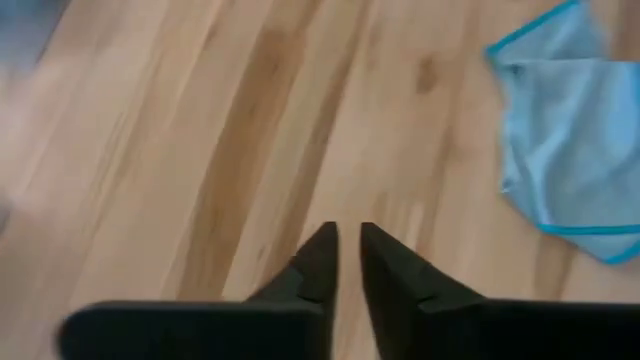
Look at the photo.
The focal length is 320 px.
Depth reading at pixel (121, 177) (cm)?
Around 26.0 centimeters

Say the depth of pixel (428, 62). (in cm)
Around 28.4 centimeters

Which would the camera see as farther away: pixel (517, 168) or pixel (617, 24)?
Pixel (617, 24)

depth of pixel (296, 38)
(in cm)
Around 28.7 centimeters

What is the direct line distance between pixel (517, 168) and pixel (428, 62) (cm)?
Around 11.6 centimeters

